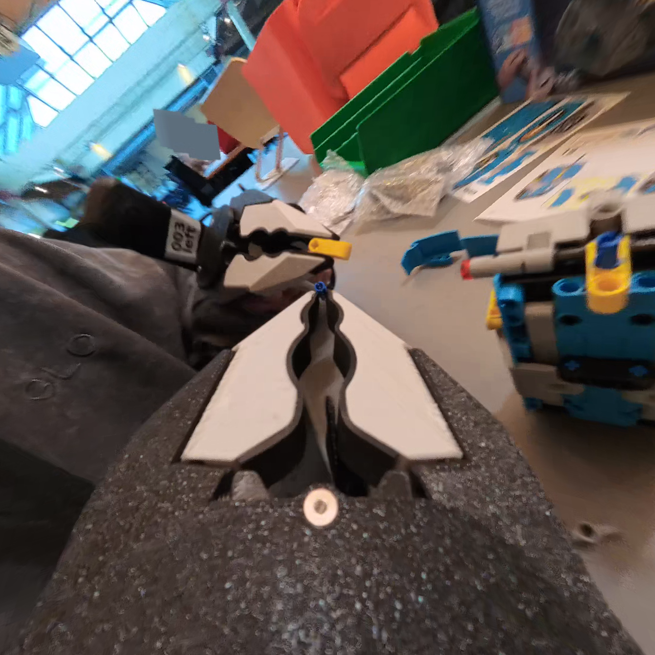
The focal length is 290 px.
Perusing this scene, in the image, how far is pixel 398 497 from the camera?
0.186ft

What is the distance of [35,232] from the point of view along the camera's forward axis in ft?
13.452

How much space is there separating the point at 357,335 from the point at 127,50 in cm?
626.3

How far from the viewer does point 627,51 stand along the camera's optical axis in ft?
0.932

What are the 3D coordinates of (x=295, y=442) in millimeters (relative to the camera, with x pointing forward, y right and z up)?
(72, -8, -29)

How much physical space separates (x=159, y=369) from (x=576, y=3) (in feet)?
1.869

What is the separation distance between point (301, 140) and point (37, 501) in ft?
2.976

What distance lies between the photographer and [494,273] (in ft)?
0.336

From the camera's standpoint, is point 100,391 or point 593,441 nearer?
point 593,441

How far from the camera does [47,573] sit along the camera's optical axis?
0.184 m

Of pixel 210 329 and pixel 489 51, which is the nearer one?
pixel 210 329

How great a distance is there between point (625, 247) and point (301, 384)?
241 millimetres

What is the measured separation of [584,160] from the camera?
0.253 m

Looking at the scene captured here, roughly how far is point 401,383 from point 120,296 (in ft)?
1.157

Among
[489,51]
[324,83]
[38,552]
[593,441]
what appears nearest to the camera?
[593,441]

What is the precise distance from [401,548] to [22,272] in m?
0.385

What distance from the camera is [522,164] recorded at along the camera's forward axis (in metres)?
0.309

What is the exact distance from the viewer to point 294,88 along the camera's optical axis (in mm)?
602

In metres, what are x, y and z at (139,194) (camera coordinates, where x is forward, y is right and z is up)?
(0.208, -0.137, 0.097)

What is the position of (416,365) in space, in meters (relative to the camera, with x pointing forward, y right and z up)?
(0.089, 0.027, -0.012)

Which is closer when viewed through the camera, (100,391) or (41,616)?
(41,616)

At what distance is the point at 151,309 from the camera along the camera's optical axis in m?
0.346

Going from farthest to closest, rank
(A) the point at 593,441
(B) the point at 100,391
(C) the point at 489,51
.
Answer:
1. (C) the point at 489,51
2. (B) the point at 100,391
3. (A) the point at 593,441
